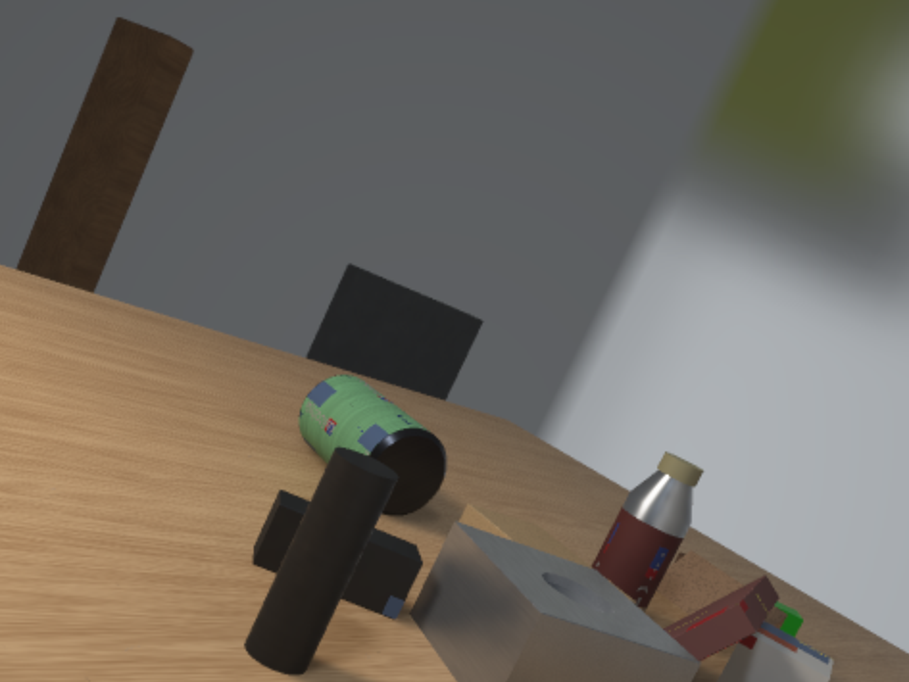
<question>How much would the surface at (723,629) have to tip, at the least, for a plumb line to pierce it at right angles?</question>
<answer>about 90 degrees</answer>
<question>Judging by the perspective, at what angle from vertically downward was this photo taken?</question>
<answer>about 86 degrees</answer>
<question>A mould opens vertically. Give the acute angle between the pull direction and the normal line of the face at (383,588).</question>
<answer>about 90 degrees</answer>
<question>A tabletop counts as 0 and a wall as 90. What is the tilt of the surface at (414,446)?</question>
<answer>about 89 degrees</answer>
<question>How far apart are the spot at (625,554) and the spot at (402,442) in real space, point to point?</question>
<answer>about 0.176m</answer>
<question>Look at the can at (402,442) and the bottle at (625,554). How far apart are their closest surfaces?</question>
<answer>about 0.125m</answer>
